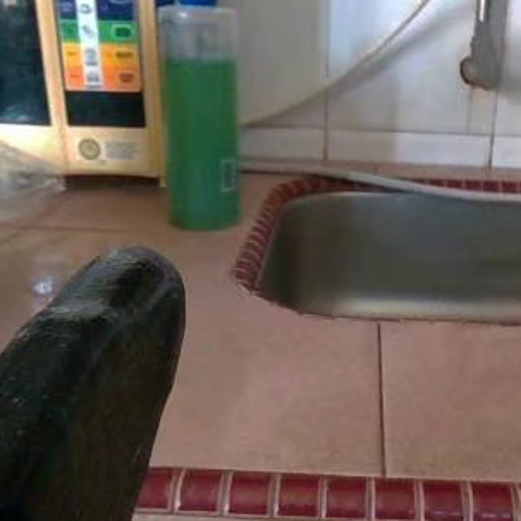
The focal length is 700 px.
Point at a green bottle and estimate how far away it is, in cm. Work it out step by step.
Pixel: (198, 35)
Edges: (197, 5), (200, 229)
Size in the image = √((200 - 197)² + (229 - 5)²) = 224 px
Actual size ≈ 16.4 cm
Distance from the camera = focal length × actual size / size in the image = 700 × 16.4 / 224 = 51.2 cm
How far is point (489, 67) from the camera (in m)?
0.708
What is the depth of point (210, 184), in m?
0.530
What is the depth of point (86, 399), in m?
0.068
